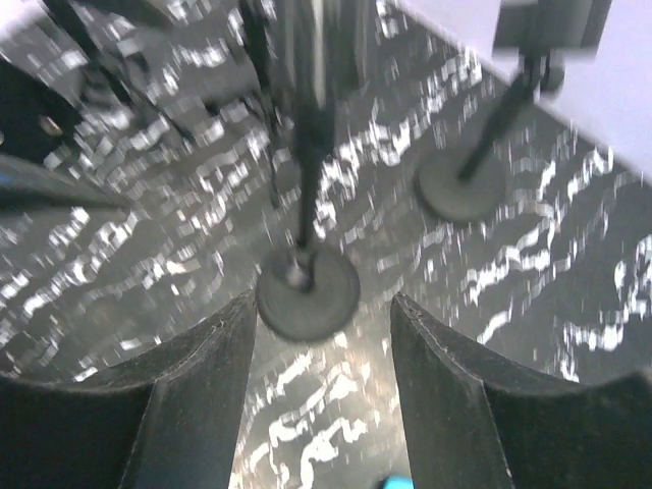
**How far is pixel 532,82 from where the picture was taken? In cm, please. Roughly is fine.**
The camera is 32 cm from pixel 532,82.

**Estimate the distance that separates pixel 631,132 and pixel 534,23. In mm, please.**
My estimate is 300 mm.

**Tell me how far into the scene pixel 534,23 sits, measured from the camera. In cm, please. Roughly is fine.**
It's roughly 28 cm from the lens.

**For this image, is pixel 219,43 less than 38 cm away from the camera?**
Nope.

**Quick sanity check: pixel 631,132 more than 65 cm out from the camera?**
Nope.

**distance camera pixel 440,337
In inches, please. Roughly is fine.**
That's 4 in.

